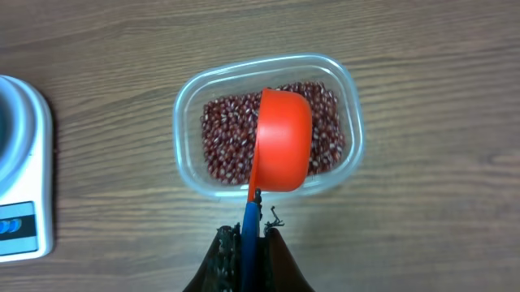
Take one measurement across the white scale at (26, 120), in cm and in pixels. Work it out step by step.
Physical span: about 20.1 cm
Edge pixels: (26, 83), (26, 259)
Span in pixels = 259 - 83 = 176 px
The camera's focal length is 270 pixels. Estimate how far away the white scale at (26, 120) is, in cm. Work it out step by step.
Depth = focal length * physical span / span in pixels = 270 * 20.1 / 176 = 30.8 cm
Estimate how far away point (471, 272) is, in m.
0.246
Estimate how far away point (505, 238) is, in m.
0.248
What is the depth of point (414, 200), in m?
0.263
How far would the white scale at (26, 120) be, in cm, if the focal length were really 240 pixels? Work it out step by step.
Depth = focal length * physical span / span in pixels = 240 * 20.1 / 176 = 27.4 cm
